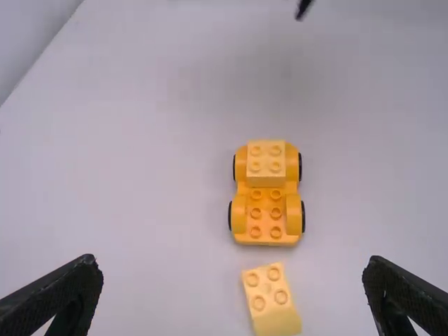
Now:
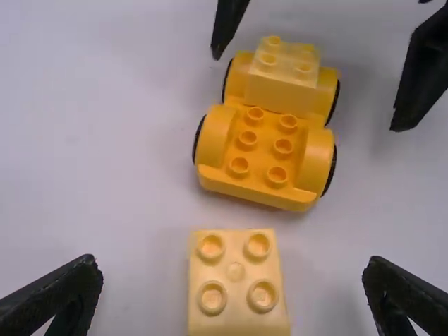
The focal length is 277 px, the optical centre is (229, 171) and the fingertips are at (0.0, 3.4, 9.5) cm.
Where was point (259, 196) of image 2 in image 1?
[269, 243]
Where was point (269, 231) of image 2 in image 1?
[278, 264]
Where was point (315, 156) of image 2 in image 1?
[292, 213]
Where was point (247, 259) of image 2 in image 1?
[270, 280]
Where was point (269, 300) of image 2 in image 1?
[285, 298]
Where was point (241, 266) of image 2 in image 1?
[268, 284]
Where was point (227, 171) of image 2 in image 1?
[249, 234]
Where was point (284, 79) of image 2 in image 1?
[267, 174]
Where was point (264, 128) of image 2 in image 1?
[263, 201]
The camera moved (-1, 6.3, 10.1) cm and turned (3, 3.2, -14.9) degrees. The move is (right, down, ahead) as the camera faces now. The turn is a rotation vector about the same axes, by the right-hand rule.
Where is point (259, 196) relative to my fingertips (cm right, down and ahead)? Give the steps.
Same point in image 1: (269, 243)
Lens distortion: small
Corrected for the turn = (269, 243) rotated by (-3, -3.2, 14.9) degrees = (232, 264)
Parallax in y = 264 − 196 = 68 px
Pixels from centre = 264 − 171 = 93 px
Depth = (focal length × move down − pixels from centre × move ahead) / parallax = (277 × 6.3 − 93 × 10.1) / 68 = (1745.1 − 939.3) / 68 = 805.8 / 68 = 11.8 cm
Right of the camera = (x − centre x) × depth / focal length = (259 − 229) × 11.8 / 277 = 1.3 cm
Down from the camera = (y − centre y) × depth / focal length = (196 − 171) × 11.8 / 277 = 1.1 cm
Offset = (right, down, depth) − fingertips = (1.3, 1.1, 11.8) − (0.0, 3.4, 9.5) = (1.3, -2.3, 2.3) cm
Would closing now pinch that exact spot? no
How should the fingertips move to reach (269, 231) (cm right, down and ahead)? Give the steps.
Same point in image 1: (278, 264)
Lens distortion: small
Corrected for the turn = (278, 264) rotated by (-3, -3.2, 14.9) degrees = (235, 287)
Parallax in y = 287 − 231 = 56 px
Pixels from centre = 287 − 171 = 116 px
Depth = (focal length × move down − pixels from centre × move ahead) / parallax = (277 × 6.3 − 116 × 10.1) / 56 = (1745.1 − 1171.6) / 56 = 573.5 / 56 = 10.2 cm
Right of the camera = (x − centre x) × depth / focal length = (269 − 229) × 10.2 / 277 = 1.5 cm
Down from the camera = (y − centre y) × depth / focal length = (231 − 171) × 10.2 / 277 = 2.2 cm
Offset = (right, down, depth) − fingertips = (1.5, 2.2, 10.2) − (0.0, 3.4, 9.5) = (1.5, -1.2, 0.7) cm
Would closing now pinch that exact spot? maybe
